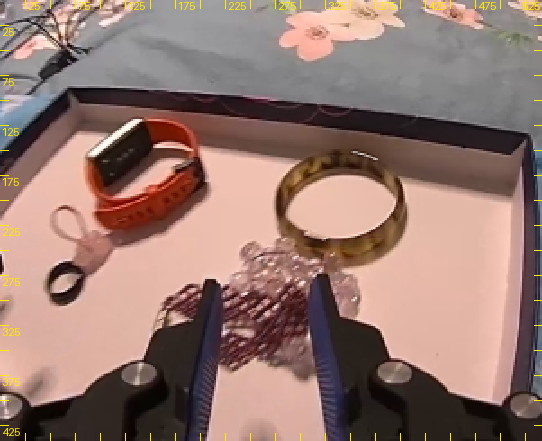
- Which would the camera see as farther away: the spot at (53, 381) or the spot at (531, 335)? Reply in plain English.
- Probably the spot at (53, 381).
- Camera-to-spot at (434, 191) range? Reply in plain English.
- Roughly 20.7 centimeters.
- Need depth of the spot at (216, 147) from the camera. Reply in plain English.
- 25.5 centimeters, roughly.
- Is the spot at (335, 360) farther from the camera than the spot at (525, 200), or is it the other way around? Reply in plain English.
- It would be the spot at (525, 200).
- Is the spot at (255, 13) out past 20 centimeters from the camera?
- yes
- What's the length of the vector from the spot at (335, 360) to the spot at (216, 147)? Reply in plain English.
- Best guess: 18.7 centimeters.
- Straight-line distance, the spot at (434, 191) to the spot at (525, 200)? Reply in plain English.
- Roughly 4.9 centimeters in a straight line.
